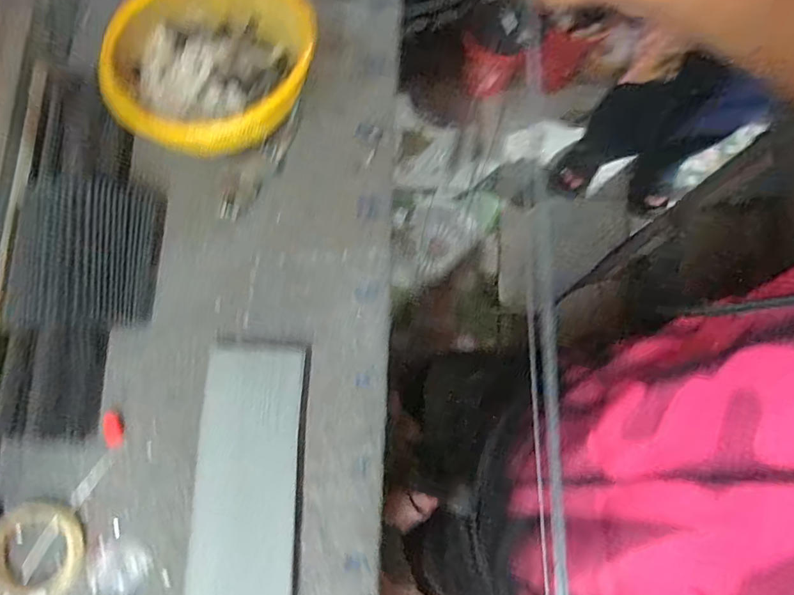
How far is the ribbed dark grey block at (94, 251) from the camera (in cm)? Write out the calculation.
Edges: (10, 253), (160, 253)
Actual size ≈ 16.3 cm
Size in the image = 160 − 10 = 150 px
Focal length ≈ 510 px
Distance = focal length × actual size / size in the image = 510 × 16.3 / 150 = 55.4 cm
